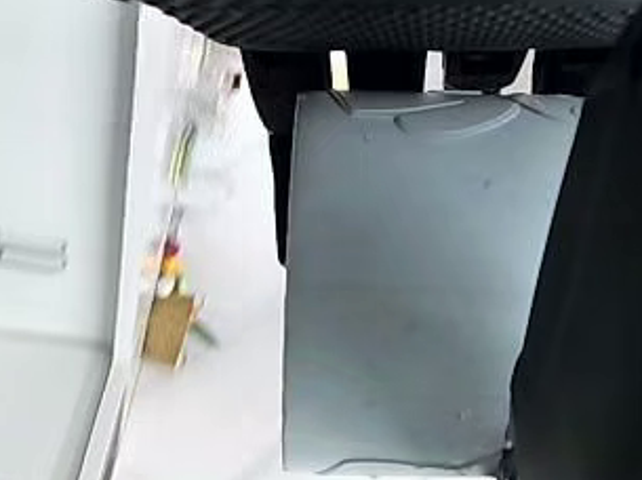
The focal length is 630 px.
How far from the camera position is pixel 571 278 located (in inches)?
2.30

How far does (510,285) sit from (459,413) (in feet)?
0.08

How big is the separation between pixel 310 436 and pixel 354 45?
0.213 ft

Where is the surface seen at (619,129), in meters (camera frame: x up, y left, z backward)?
(0.009, -0.024, -0.048)

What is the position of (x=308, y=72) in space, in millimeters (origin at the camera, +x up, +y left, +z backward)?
(30, 2, -113)

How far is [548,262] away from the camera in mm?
66

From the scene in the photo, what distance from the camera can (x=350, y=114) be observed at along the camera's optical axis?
0.10 m

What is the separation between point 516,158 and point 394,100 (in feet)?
0.07

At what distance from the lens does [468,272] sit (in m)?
0.10

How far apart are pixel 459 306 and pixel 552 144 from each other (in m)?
0.03

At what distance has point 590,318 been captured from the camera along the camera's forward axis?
55mm

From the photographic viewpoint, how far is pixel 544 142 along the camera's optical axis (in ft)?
0.31

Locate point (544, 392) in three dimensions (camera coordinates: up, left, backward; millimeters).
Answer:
(-16, -24, -66)

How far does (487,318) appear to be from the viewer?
0.10 metres

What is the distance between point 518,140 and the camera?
0.309 feet

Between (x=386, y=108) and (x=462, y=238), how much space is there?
24 mm

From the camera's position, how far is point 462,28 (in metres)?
0.08
